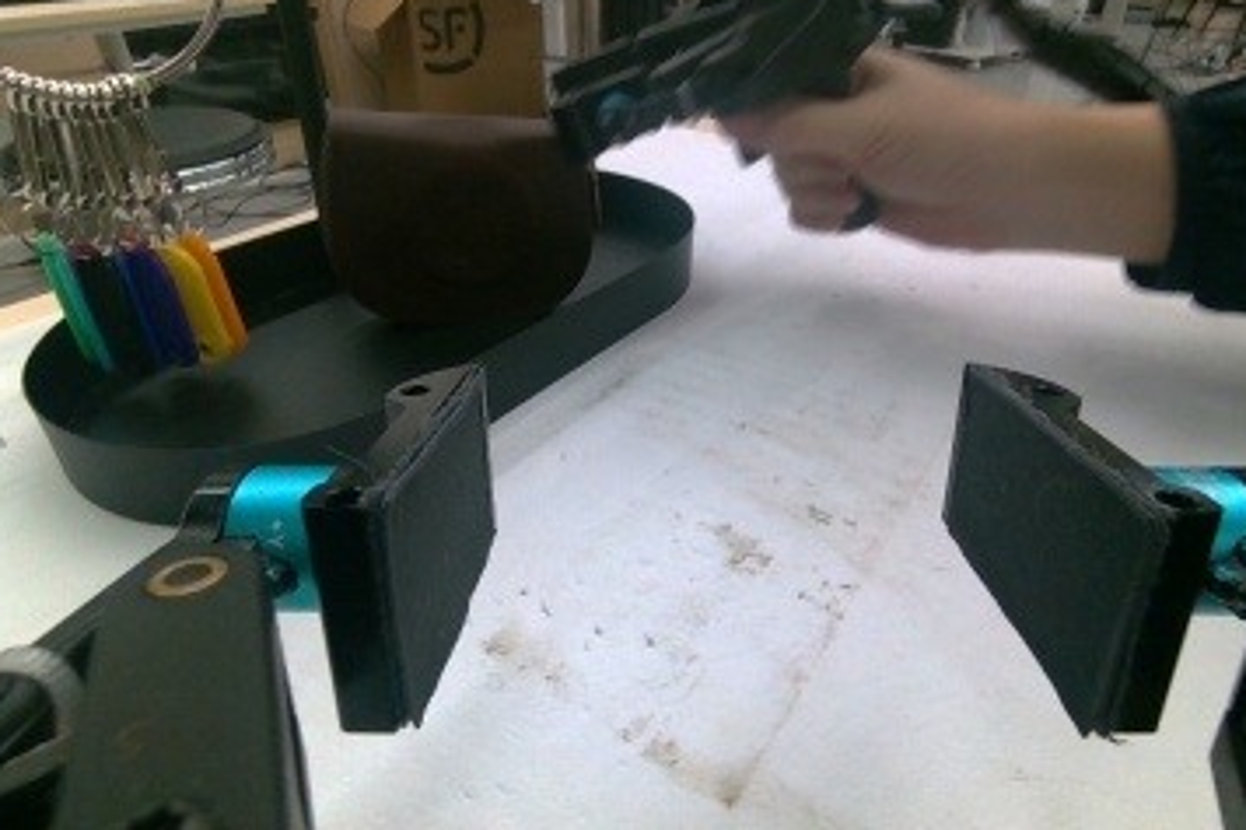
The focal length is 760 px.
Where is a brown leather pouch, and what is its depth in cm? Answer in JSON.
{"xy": [456, 194], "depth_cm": 29.6}
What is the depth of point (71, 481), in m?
0.243
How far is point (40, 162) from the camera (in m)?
0.236
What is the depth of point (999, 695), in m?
0.190
